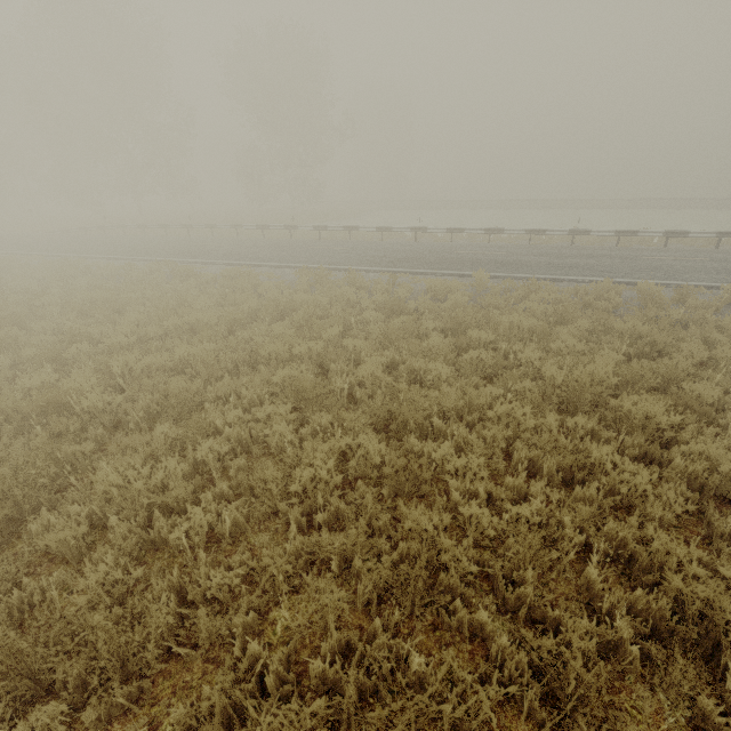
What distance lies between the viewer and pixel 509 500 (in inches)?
168

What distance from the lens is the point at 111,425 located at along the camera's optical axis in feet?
19.6

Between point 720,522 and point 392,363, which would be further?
point 392,363

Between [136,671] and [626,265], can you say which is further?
[626,265]

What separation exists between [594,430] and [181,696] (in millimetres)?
5615

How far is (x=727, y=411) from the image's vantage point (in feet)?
18.3

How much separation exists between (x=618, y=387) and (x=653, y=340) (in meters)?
2.60

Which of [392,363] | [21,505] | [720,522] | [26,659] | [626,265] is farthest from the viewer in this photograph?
[626,265]

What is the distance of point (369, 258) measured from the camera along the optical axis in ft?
52.7

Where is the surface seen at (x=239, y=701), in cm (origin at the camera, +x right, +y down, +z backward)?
(-89, 237, -258)

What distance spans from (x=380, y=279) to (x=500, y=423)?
8.29m

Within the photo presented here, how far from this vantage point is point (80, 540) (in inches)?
149

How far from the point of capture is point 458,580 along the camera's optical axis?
10.8 feet

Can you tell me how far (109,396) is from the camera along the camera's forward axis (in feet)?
20.3

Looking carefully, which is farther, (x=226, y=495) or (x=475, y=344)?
(x=475, y=344)

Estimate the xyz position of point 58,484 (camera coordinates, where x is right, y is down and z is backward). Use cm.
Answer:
(-400, 156, -477)

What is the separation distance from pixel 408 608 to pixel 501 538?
119cm

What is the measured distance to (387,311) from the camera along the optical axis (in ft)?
31.7

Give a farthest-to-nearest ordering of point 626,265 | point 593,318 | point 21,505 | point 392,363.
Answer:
1. point 626,265
2. point 593,318
3. point 392,363
4. point 21,505
